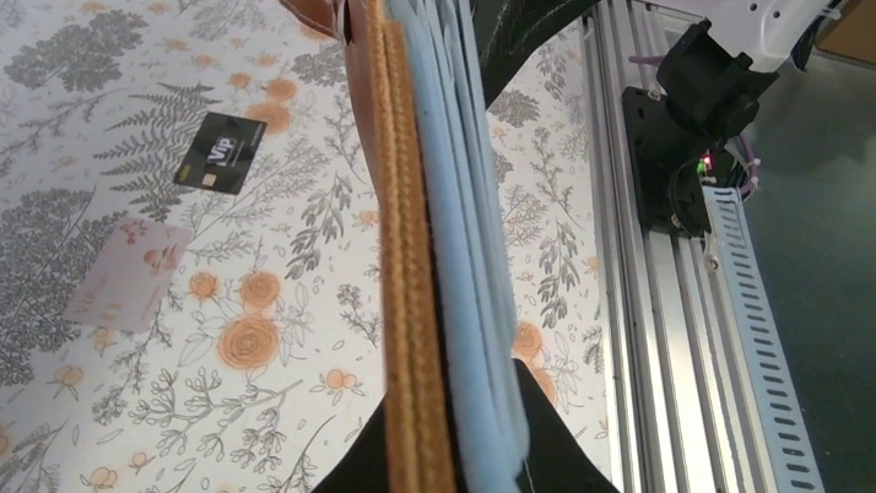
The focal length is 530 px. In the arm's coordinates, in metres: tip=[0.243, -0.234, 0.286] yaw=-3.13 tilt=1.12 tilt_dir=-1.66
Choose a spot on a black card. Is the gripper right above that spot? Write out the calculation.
Black card: pixel (215, 167)
Where the gripper would land: (467, 389)
Offset right in the picture ≈ -0.158 m
Offset up in the picture ≈ 0.263 m
Picture right, in the arm's axes = (cos(yaw), sin(yaw)) = (cos(-3.13), sin(-3.13)) = (-1.000, -0.012)
Picture up, in the arm's axes = (-sin(yaw), cos(yaw)) = (0.012, -1.000)
Move = offset right * picture right + offset up * picture up = -0.158 * (-1.000, -0.012) + 0.263 * (0.012, -1.000) = (0.161, -0.261) m
Goal = tip + move = (0.243, -0.234) + (0.161, -0.261) = (0.404, -0.495) m
Distance to move = sqrt(0.161^2 + (-0.261)^2) = 0.307 m
Lined up (within 0.02 m)? 0.307 >= 0.02, so no
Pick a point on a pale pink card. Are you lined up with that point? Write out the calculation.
Pale pink card: pixel (117, 297)
Where the gripper would land: (467, 389)
Offset right in the picture ≈ -0.189 m
Offset up in the picture ≈ 0.139 m
Picture right, in the arm's axes = (cos(yaw), sin(yaw)) = (cos(-3.13), sin(-3.13)) = (-1.000, -0.012)
Picture up, in the arm's axes = (-sin(yaw), cos(yaw)) = (0.012, -1.000)
Move = offset right * picture right + offset up * picture up = -0.189 * (-1.000, -0.012) + 0.139 * (0.012, -1.000) = (0.191, -0.137) m
Goal = tip + move = (0.243, -0.234) + (0.191, -0.137) = (0.434, -0.371) m
Distance to move = sqrt(0.191^2 + (-0.137)^2) = 0.235 m
Lined up (within 0.02 m)? 0.235 >= 0.02, so no
